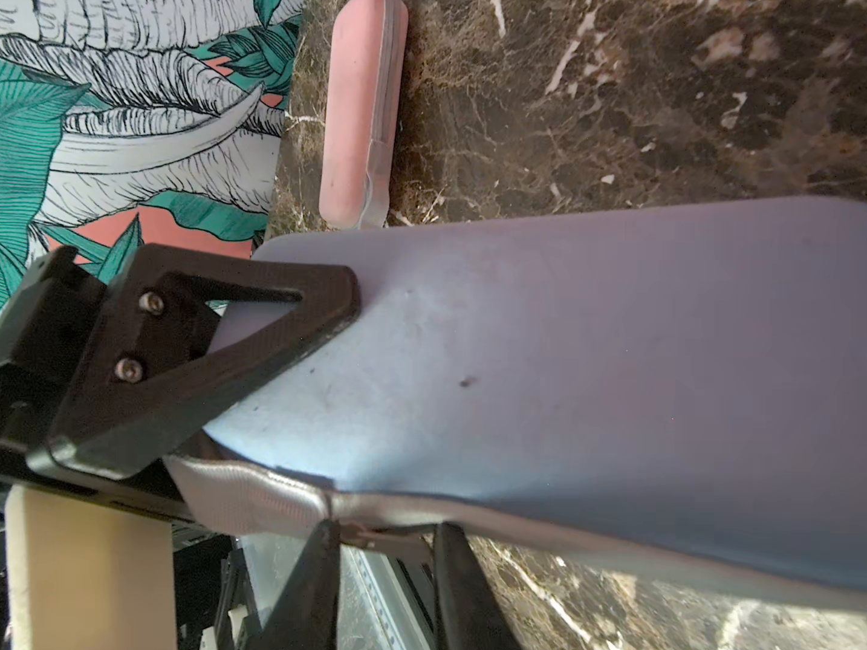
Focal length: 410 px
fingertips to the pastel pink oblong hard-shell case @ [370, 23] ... 13.2 in
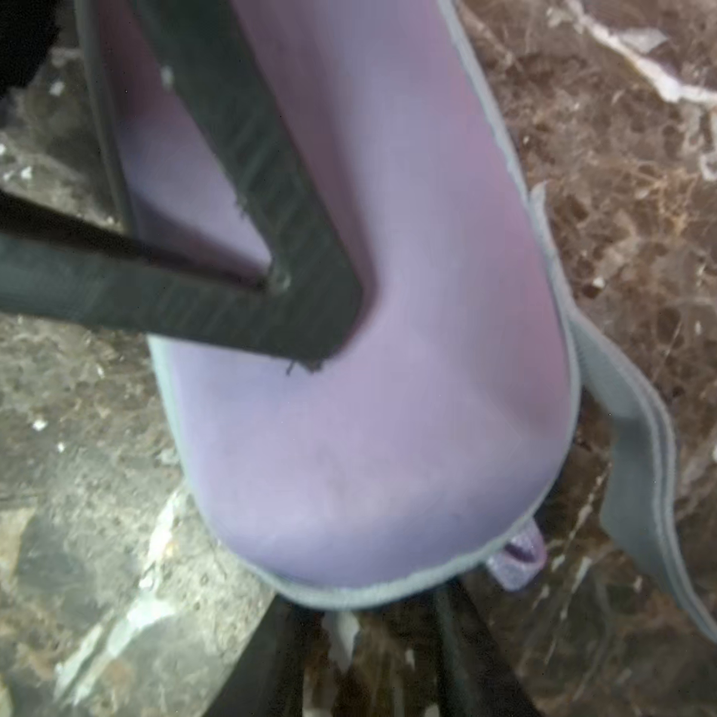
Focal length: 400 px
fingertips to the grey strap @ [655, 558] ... 2.8 in
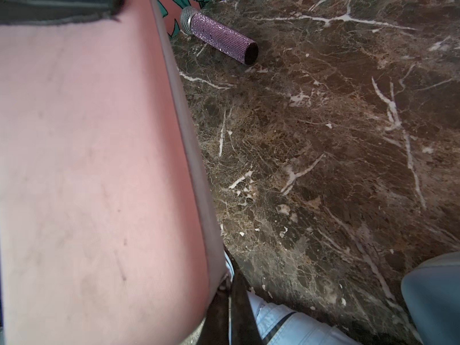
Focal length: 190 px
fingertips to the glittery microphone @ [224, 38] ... 15.2 in
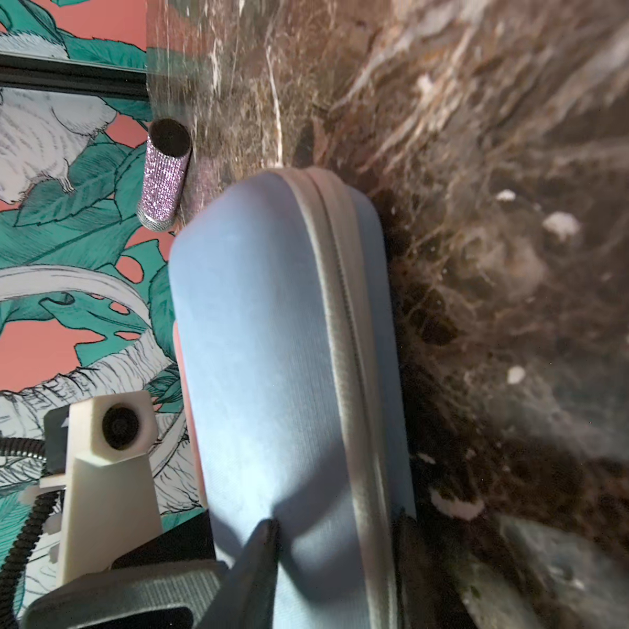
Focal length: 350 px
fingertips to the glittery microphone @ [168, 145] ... 13.6 in
